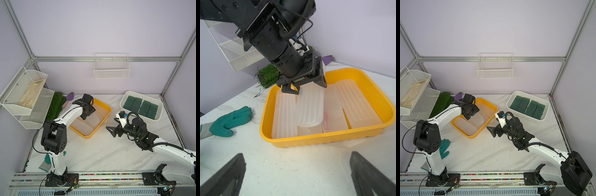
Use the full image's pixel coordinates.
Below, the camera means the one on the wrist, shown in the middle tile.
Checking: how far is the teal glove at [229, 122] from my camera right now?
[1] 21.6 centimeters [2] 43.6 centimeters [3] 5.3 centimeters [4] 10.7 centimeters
2
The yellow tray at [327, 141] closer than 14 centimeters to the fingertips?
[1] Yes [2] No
2
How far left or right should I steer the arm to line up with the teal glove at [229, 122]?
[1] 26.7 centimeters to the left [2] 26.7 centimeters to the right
1
